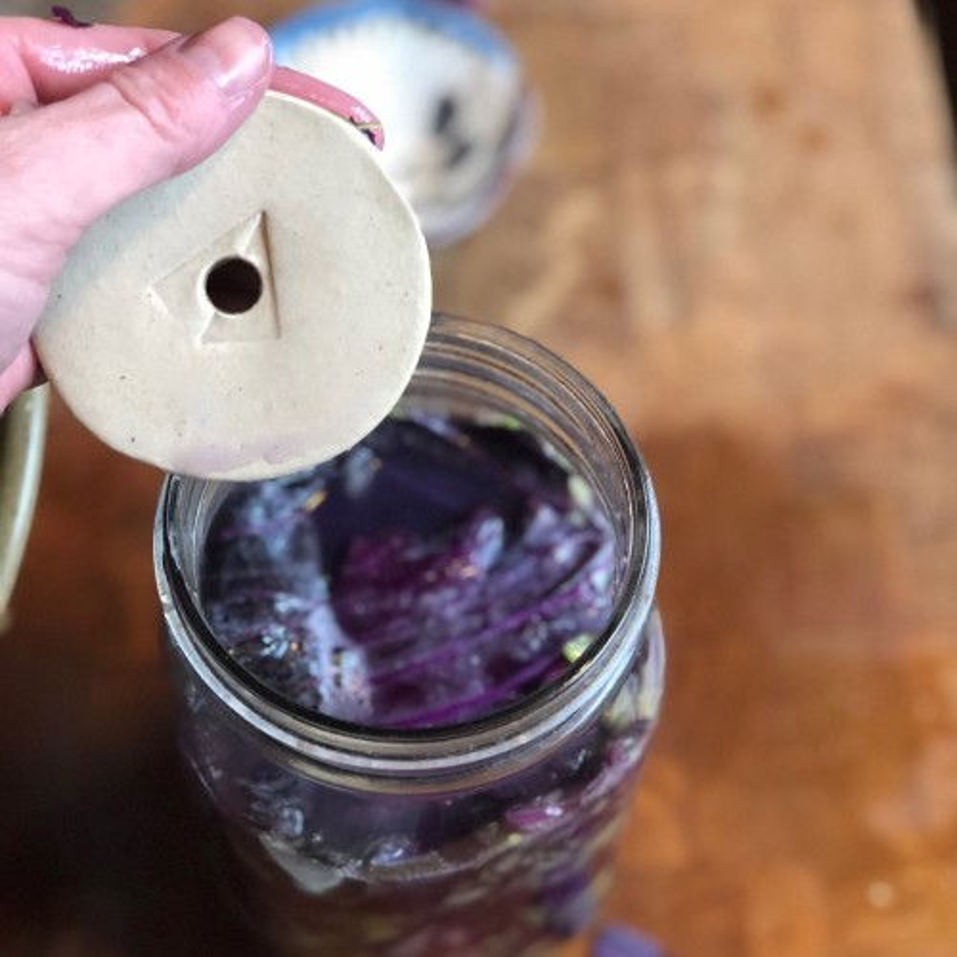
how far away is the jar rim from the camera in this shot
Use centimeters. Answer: approx. 34.2 centimeters
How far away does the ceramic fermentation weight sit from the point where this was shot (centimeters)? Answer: approx. 34.4 centimeters
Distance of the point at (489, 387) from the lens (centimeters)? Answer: approx. 41.3 centimeters
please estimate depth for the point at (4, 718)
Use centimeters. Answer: approx. 45.8 centimeters
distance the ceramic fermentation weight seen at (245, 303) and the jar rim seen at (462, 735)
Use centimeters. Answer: approx. 8.1 centimeters
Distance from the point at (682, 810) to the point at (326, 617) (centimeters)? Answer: approx. 10.5 centimeters
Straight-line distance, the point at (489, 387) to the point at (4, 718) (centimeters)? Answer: approx. 13.8 centimeters
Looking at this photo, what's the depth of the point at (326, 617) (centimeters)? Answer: approx. 39.6 centimeters
